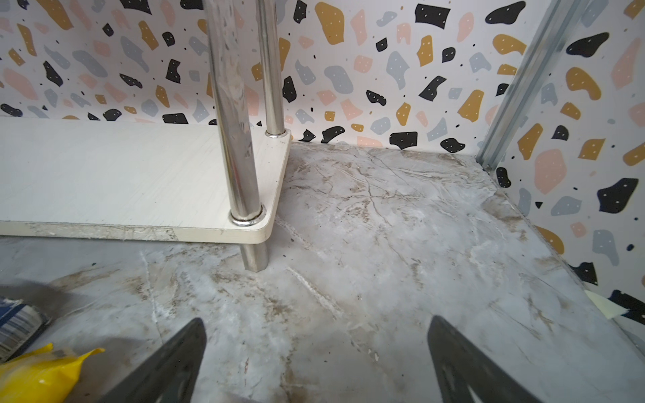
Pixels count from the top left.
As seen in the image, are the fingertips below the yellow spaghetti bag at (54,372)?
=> no
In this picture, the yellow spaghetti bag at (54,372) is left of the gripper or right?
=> left
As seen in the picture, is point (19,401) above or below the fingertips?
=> below
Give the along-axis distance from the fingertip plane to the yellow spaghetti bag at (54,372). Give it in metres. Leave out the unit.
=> 0.007
